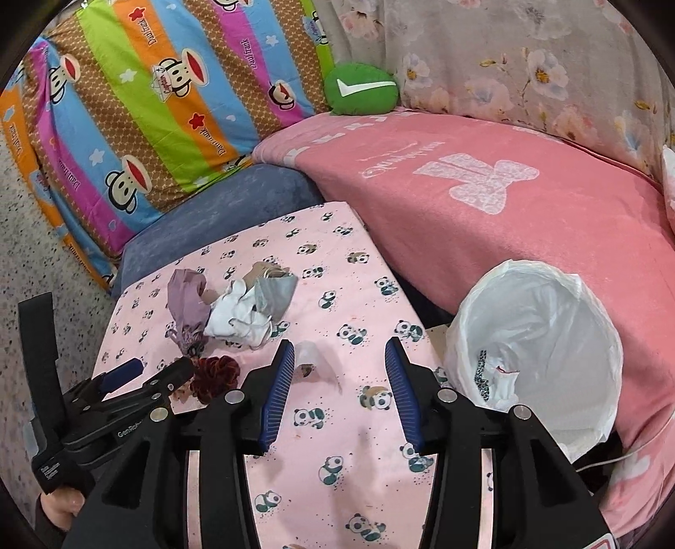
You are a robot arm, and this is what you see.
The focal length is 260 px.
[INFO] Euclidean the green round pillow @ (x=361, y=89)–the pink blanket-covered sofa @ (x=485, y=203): 0.962m
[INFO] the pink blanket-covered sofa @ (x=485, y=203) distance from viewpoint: 0.381m
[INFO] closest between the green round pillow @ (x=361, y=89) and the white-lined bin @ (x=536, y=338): the white-lined bin
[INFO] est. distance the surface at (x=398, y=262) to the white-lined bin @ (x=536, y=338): 0.346m
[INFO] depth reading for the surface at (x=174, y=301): 0.352m
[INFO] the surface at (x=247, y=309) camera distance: 0.348m
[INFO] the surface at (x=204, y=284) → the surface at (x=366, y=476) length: 0.347m
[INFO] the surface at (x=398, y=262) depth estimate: 0.588m
